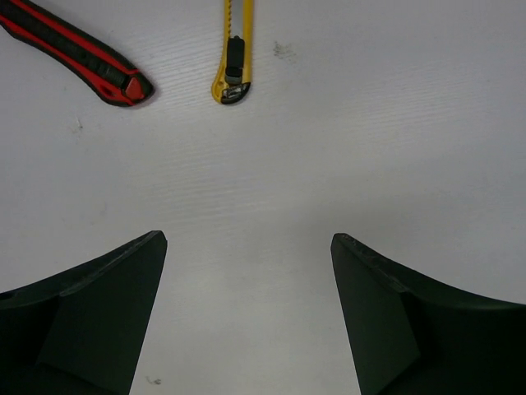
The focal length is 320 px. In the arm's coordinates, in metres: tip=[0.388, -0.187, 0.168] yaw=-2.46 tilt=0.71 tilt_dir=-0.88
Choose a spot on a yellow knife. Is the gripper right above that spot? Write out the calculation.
Yellow knife: pixel (233, 58)
Where the gripper would land: (256, 193)
Offset right in the picture ≈ -0.018 m
Offset up in the picture ≈ 0.114 m
Picture right, in the arm's axes = (cos(yaw), sin(yaw)) = (cos(-2.46), sin(-2.46)) = (-0.777, -0.630)
Picture up, in the arm's axes = (-sin(yaw), cos(yaw)) = (0.630, -0.777)
Move = offset right × picture right + offset up × picture up = -0.018 × (-0.777, -0.630) + 0.114 × (0.630, -0.777) = (0.086, -0.077) m
Target = tip + move = (0.388, -0.187) + (0.086, -0.077) = (0.474, -0.264) m
Distance to move = √(0.086² + (-0.077)²) = 0.115 m
Lined up (within 0.02 m)? 0.115 ≥ 0.02, so no
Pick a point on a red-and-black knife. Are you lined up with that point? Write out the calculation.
Red-and-black knife: pixel (77, 49)
Where the gripper would land: (256, 193)
Offset right in the picture ≈ -0.146 m
Offset up in the picture ≈ 0.121 m
Picture right, in the arm's axes = (cos(yaw), sin(yaw)) = (cos(-2.46), sin(-2.46)) = (-0.777, -0.630)
Picture up, in the arm's axes = (-sin(yaw), cos(yaw)) = (0.630, -0.777)
Move = offset right × picture right + offset up × picture up = -0.146 × (-0.777, -0.630) + 0.121 × (0.630, -0.777) = (0.190, -0.002) m
Target = tip + move = (0.388, -0.187) + (0.190, -0.002) = (0.578, -0.189) m
Distance to move = √(0.190² + (-0.002)²) = 0.190 m
Lined up (within 0.02 m)? 0.190 ≥ 0.02, so no
